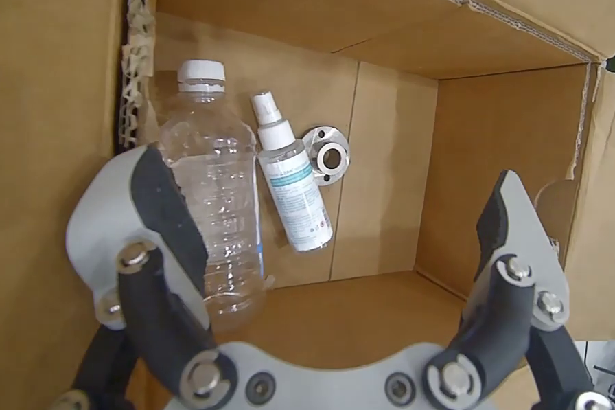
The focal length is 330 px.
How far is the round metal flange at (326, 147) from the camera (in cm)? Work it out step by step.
True span ~ 5.1 cm
Edges: (319, 126), (338, 179)
Span in pixels = sqrt((338 - 319)**2 + (179 - 126)**2) = 56 px
Distance from the camera = focal length * true span / span in pixels = 330 * 5.1 / 56 = 30.1 cm
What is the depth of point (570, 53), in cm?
23.1
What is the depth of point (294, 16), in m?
0.21
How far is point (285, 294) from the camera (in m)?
0.30
